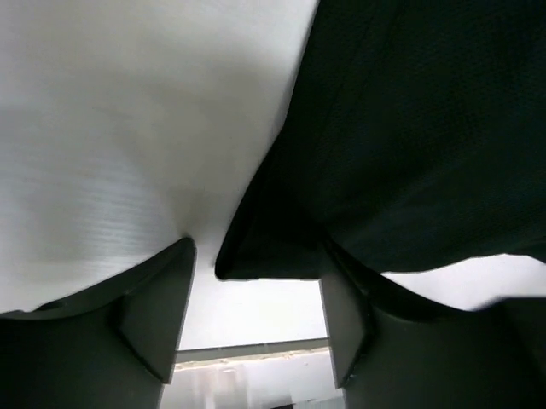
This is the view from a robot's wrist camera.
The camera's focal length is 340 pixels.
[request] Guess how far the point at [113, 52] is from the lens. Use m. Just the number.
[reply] 0.077
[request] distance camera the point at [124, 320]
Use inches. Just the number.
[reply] 3.0
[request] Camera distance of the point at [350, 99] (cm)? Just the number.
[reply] 9.9
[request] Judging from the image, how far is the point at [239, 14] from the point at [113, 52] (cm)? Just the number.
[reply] 3.1
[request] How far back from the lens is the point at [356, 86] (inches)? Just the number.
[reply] 3.8
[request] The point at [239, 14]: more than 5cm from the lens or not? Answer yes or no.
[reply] yes
